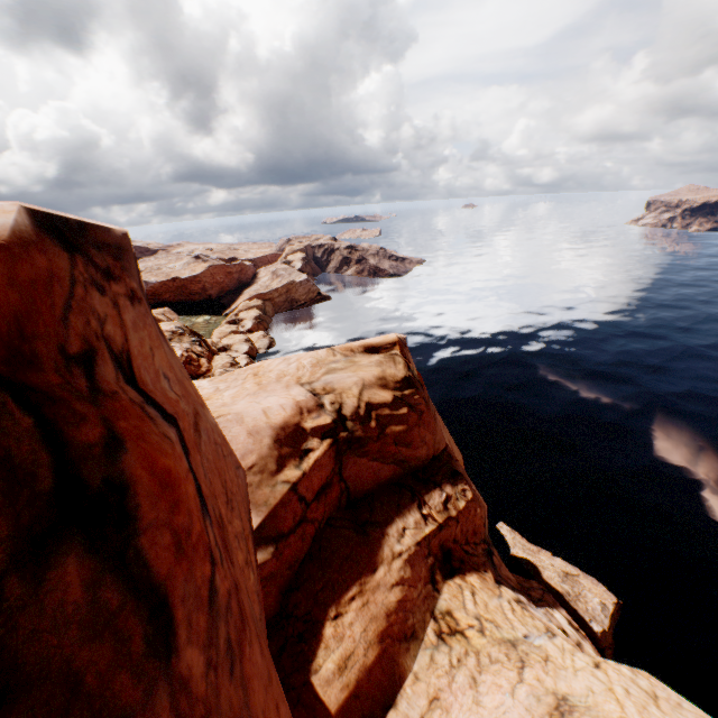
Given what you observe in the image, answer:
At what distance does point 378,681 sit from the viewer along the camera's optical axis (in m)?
10.9

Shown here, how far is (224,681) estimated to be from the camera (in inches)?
108

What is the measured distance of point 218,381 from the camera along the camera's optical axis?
19.2m

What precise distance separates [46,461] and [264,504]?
10991 millimetres

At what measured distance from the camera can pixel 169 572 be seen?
2434 millimetres

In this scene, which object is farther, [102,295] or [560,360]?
[560,360]

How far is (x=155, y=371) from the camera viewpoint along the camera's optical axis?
4.50 m

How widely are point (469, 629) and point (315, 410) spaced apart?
387 inches

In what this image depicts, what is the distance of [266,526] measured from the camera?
465 inches

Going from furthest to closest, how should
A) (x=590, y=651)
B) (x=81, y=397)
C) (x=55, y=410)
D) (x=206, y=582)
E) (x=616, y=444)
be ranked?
(x=616, y=444) → (x=590, y=651) → (x=206, y=582) → (x=81, y=397) → (x=55, y=410)

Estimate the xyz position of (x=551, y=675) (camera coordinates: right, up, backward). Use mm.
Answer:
(5799, -9552, -10820)

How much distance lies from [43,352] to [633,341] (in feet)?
257

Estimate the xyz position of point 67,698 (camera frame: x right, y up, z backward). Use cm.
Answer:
(-131, -153, -162)

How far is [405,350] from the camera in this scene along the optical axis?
77.0ft

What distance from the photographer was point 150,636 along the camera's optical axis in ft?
6.84

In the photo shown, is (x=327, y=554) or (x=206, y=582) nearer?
(x=206, y=582)

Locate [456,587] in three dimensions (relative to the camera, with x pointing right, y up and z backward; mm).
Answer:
(3793, -8923, -14031)

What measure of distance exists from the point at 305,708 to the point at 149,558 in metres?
10.6

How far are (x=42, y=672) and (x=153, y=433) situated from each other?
1809mm

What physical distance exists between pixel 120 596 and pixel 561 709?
1328cm

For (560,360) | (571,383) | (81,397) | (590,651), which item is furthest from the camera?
(560,360)

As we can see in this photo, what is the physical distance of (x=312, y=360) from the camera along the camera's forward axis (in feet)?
64.4
